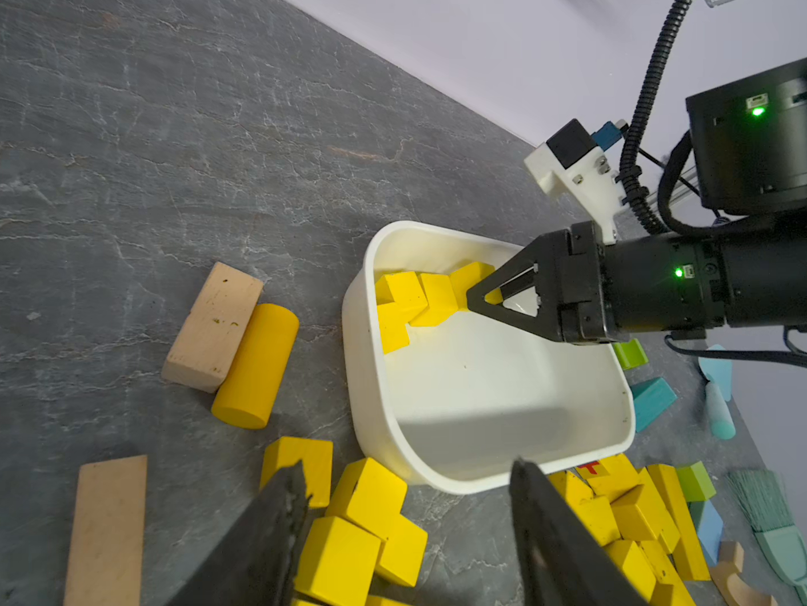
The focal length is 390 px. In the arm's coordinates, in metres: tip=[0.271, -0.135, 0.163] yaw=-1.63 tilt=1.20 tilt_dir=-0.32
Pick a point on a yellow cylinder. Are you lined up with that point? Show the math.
Yellow cylinder: at (247, 392)
Where the gripper would land if lowered vertically: (237, 535)
Error right in the picture ≈ -0.015 m, ignoring height (the point only appears right of the landing spot because of the viewpoint)
Error up in the picture ≈ 0.056 m
Picture right, in the arm's axes = (cos(yaw), sin(yaw)) = (cos(-1.63), sin(-1.63)) = (-0.059, -0.998)
Picture up, in the arm's axes = (-sin(yaw), cos(yaw)) = (0.998, -0.059)
Move = error right × picture right + error up × picture up = -0.015 × (-0.059, -0.998) + 0.056 × (0.998, -0.059) = (0.057, 0.012) m
New position = tip + move = (0.271, -0.135) + (0.057, 0.012) = (0.328, -0.123) m
Distance to move = √(0.057² + 0.012²) = 0.058 m
Lined up (within 0.02 m)? 0.058 ≥ 0.02, so no
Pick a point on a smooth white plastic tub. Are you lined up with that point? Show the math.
Smooth white plastic tub: at (483, 396)
Where the gripper would land if lowered vertically: (237, 535)
Error right in the picture ≈ 0.176 m
Error up in the picture ≈ 0.099 m
Picture right, in the arm's axes = (cos(yaw), sin(yaw)) = (cos(-1.63), sin(-1.63)) = (-0.059, -0.998)
Picture up, in the arm's axes = (-sin(yaw), cos(yaw)) = (0.998, -0.059)
Move = error right × picture right + error up × picture up = 0.176 × (-0.059, -0.998) + 0.099 × (0.998, -0.059) = (0.088, -0.181) m
New position = tip + move = (0.271, -0.135) + (0.088, -0.181) = (0.359, -0.316) m
Distance to move = √(0.088² + (-0.181)²) = 0.201 m
Lined up (within 0.02 m)? 0.201 ≥ 0.02, so no
